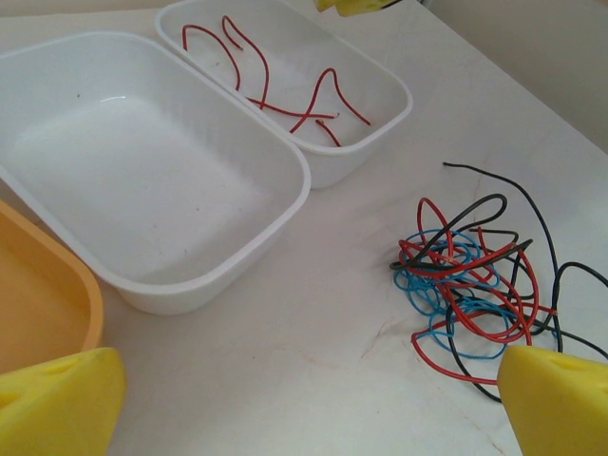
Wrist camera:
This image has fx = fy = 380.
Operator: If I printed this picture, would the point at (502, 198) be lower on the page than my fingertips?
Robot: No.
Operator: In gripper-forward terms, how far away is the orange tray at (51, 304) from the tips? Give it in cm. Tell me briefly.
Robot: 12.3 cm.
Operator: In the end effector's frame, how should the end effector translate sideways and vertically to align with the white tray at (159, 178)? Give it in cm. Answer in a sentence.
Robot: It's 12.8 cm left and 2.8 cm down.
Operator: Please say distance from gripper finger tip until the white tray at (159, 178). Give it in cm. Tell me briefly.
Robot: Roughly 26.9 cm.
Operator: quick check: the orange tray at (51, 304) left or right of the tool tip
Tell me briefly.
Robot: Hmm, left.
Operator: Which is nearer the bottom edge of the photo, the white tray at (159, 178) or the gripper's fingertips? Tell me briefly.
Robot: The gripper's fingertips are closer to the bottom edge than the white tray at (159, 178).
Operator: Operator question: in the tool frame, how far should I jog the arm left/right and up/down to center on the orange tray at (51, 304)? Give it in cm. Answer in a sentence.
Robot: You'd move 16.5 cm left and 7.6 cm down.
